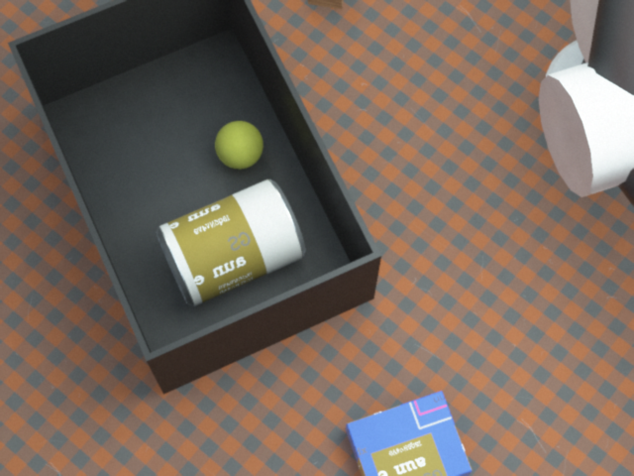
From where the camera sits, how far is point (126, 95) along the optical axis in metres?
1.151

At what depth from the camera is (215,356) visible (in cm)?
102.6

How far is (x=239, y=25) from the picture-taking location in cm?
113.0

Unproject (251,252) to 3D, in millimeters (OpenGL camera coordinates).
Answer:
(-55, -12, -1033)

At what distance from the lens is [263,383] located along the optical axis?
3.497ft

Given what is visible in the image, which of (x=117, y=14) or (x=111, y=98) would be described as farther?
(x=111, y=98)

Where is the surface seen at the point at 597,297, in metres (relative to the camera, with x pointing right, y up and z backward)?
(0.247, -0.052, -1.093)

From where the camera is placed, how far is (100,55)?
3.648ft

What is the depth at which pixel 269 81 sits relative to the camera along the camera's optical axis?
1101 mm

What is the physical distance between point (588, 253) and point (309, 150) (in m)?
0.268

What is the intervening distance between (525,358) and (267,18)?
1.314ft

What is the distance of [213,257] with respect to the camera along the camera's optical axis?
3.366 feet

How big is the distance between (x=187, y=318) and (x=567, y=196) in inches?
14.07

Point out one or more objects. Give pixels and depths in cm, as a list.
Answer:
- ball (239,145): 109.1 cm

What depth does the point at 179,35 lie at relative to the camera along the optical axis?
114.3 cm

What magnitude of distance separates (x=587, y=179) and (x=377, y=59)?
334 mm

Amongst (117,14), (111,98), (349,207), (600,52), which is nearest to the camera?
(600,52)

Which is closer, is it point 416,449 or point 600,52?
point 600,52
